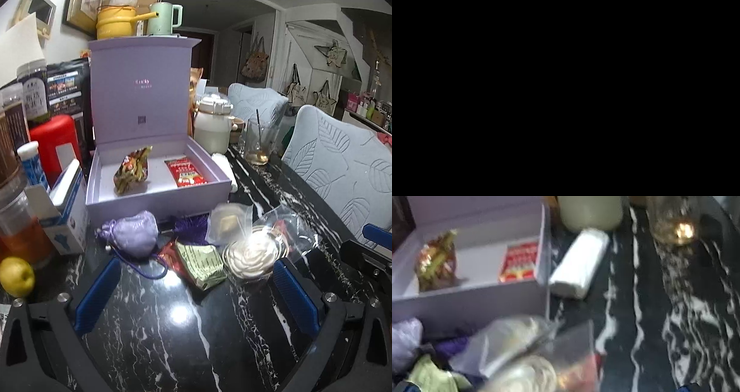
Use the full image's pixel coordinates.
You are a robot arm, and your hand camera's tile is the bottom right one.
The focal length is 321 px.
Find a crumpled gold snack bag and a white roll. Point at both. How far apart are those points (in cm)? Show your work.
Crumpled gold snack bag: at (437, 266), depth ≈ 37.9 cm
White roll: at (579, 262), depth ≈ 38.3 cm
Offset across the image ≈ 17.4 cm
Depth offset = 38.3 - 37.9 = 0.4 cm
Total distance = sqrt(offset across the image^2 + depth offset^2) = sqrt(17.4^2 + 0.4^2) = 17.4 cm
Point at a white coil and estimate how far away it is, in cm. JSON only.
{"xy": [527, 385], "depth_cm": 21.5}
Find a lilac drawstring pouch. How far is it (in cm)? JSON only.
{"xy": [398, 344], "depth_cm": 29.9}
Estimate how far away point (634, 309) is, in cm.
32.6
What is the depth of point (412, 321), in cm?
31.8
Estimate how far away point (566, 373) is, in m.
0.204
